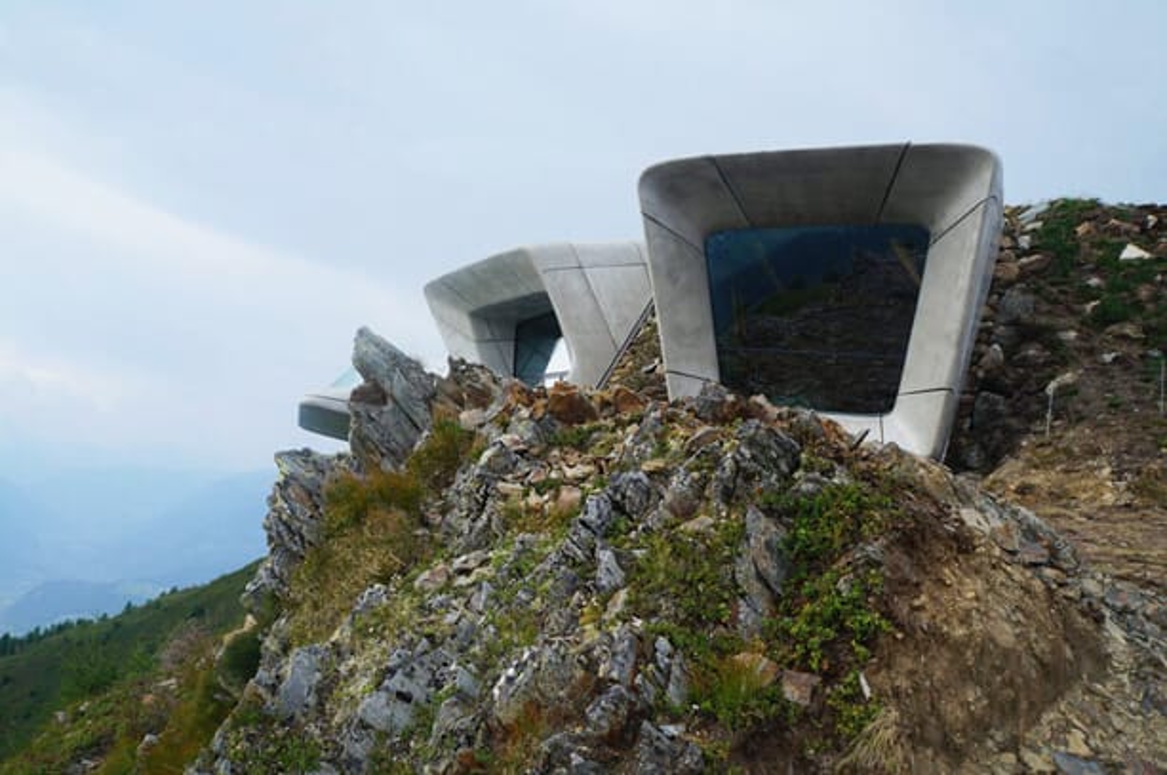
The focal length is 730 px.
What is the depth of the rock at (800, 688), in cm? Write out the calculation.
Opposite edges: (780, 679), (816, 692)
Physical span ≈ 26.3 cm
Apparent span = √((816 - 780)² + (692 - 679)²) = 38 px
Depth = focal length · physical span / apparent span = 730 · 26.3 / 38 = 505.2 cm
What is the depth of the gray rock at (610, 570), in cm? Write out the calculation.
Opposite edges: (608, 548), (608, 592)
Physical span ≈ 38.3 cm
Apparent span = 592 - 548 = 44 px
Depth = focal length · physical span / apparent span = 730 · 38.3 / 44 = 635.4 cm
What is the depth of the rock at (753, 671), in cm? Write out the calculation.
Opposite edges: (736, 654), (775, 682)
Physical span ≈ 33.7 cm
Apparent span = √((775 - 736)² + (682 - 654)²) = 48 px
Depth = focal length · physical span / apparent span = 730 · 33.7 / 48 = 512.5 cm
